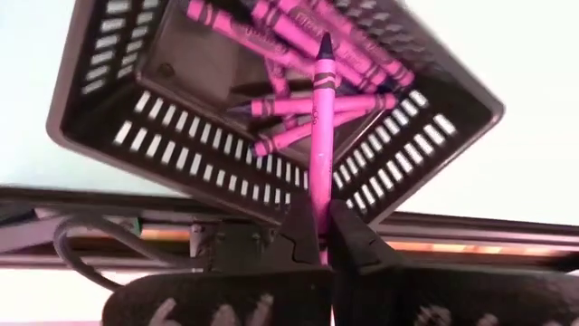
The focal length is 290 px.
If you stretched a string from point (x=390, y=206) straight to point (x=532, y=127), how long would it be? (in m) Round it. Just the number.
0.12
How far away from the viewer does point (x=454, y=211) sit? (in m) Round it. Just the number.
0.23
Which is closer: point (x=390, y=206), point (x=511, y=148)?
point (x=390, y=206)
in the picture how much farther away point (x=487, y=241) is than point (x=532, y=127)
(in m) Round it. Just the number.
0.06
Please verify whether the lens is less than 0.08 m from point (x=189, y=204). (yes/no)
no
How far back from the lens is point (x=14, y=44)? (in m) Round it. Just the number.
0.13
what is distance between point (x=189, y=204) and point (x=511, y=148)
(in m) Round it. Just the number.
0.22
